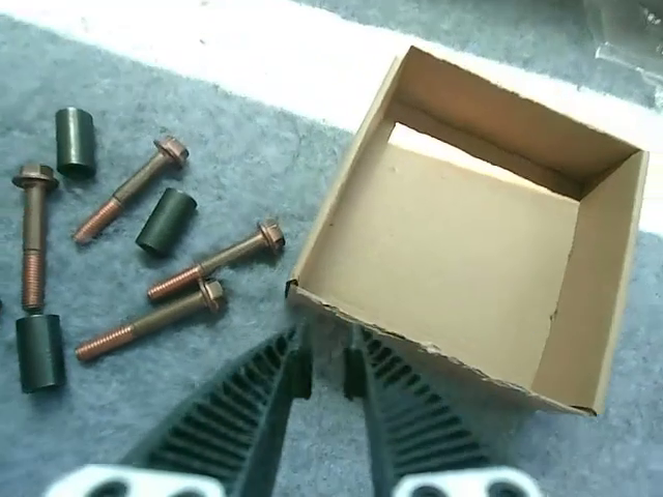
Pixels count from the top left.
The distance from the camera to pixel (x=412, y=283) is 260 mm.
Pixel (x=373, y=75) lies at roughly 298 mm from the camera.
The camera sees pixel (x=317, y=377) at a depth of 240 mm.
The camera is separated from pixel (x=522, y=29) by 330 mm.
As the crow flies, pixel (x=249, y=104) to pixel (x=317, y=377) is 162 mm.
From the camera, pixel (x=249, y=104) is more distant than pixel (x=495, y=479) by 203 mm.
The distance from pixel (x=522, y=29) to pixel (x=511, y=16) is 13 mm.
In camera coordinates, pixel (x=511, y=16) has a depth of 332 mm.
